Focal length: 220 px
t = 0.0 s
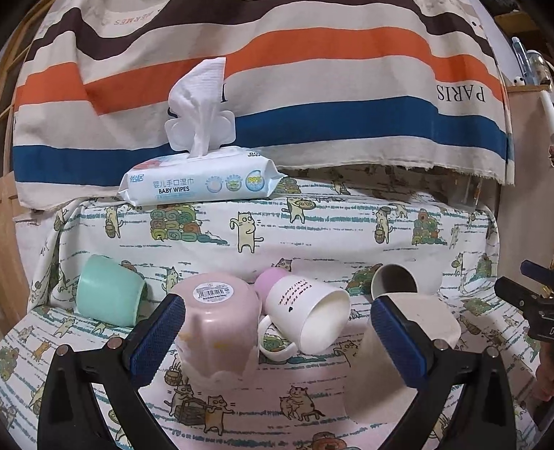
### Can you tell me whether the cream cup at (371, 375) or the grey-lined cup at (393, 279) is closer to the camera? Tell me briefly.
Looks like the cream cup.

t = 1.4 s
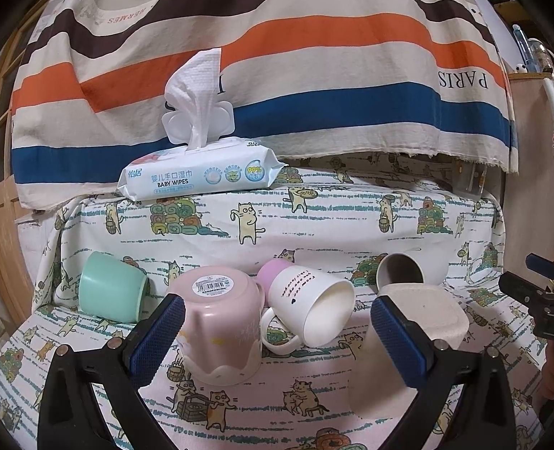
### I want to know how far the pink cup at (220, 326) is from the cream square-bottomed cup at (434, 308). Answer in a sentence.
It comes to 6.0 inches.

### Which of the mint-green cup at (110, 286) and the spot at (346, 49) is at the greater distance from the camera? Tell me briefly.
The spot at (346, 49), by depth.

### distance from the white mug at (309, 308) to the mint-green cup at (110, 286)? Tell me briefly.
roughly 9.7 inches

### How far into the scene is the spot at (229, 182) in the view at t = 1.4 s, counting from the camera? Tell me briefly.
Looks like 10.2 inches.

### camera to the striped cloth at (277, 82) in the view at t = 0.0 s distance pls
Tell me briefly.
About 11.5 inches from the camera.

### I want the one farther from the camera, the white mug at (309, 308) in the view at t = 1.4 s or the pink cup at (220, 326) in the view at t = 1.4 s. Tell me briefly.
The white mug.

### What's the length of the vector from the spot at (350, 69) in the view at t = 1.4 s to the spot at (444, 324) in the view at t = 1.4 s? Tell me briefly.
Straight line: 13.8 inches.

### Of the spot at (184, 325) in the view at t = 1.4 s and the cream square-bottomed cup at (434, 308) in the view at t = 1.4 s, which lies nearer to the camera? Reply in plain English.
Looks like the cream square-bottomed cup at (434, 308) in the view at t = 1.4 s.

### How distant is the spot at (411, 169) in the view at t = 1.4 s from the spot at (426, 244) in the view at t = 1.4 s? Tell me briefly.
Estimated: 9.7 inches.

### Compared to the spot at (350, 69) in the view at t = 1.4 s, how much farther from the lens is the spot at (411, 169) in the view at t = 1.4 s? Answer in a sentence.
It's 7.2 inches farther away.

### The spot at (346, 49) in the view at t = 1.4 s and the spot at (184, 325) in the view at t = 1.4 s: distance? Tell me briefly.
Straight line: 16.2 inches.

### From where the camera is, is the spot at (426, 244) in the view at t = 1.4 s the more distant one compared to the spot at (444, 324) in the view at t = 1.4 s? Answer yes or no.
yes

